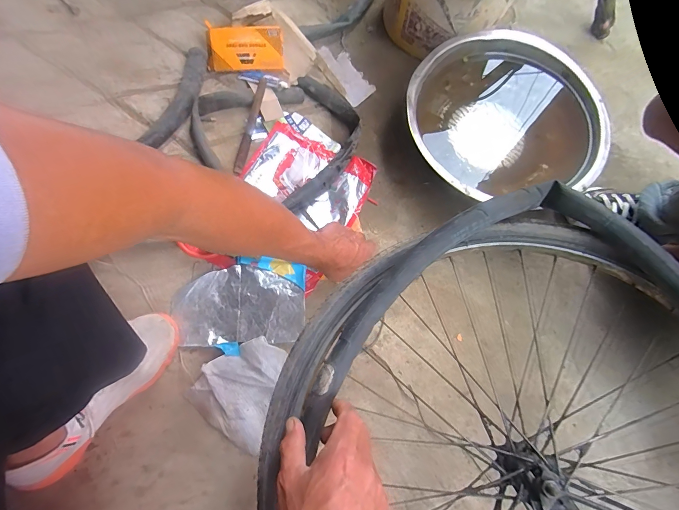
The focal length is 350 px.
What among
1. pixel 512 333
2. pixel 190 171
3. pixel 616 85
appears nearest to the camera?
pixel 190 171

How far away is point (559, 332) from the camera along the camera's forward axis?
24.58 inches

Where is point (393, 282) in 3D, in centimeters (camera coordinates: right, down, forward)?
(6.2, 3.2, 39.6)

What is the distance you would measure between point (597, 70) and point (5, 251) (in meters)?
1.178

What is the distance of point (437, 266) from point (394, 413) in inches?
10.58

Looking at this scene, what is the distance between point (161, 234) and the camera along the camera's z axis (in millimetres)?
275

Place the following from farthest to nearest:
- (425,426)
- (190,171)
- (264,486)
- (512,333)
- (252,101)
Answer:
1. (252,101)
2. (512,333)
3. (425,426)
4. (264,486)
5. (190,171)

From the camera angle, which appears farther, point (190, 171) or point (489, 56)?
point (489, 56)

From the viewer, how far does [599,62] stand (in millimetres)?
890

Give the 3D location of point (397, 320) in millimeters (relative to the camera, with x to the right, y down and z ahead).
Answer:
(101, 114, 600)

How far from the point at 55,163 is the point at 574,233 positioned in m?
0.482

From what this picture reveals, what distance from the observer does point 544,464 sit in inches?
12.47

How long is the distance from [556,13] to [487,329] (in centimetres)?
89.2

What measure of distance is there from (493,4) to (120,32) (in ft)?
2.397

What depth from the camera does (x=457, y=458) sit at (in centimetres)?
52.6

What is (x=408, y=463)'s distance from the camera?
1.732 feet

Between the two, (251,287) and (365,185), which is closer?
(251,287)

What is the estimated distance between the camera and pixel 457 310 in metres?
0.621

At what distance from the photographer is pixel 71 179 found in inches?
7.68

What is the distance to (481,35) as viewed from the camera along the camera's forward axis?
70.4cm

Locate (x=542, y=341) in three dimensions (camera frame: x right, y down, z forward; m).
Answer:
(0.364, 0.155, 0.620)

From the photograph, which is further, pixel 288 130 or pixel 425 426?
pixel 288 130

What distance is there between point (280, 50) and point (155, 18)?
277mm
